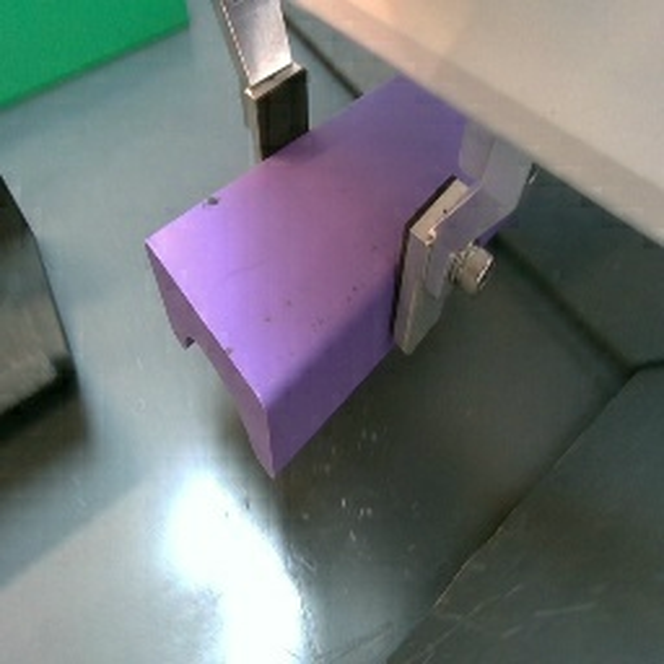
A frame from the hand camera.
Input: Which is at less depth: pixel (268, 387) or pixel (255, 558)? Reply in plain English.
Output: When pixel (268, 387) and pixel (255, 558) are compared by distance to the camera, the closer is pixel (268, 387).
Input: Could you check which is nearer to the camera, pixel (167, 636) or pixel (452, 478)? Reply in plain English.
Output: Looking at pixel (167, 636) and pixel (452, 478), what sits nearer the lens is pixel (167, 636).
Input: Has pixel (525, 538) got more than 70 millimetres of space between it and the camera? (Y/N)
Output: Y
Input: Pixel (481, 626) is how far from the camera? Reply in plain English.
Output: Pixel (481, 626) has a depth from the camera of 122 millimetres.
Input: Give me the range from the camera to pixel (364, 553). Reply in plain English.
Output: In camera coordinates, pixel (364, 553) has a depth of 150 millimetres.
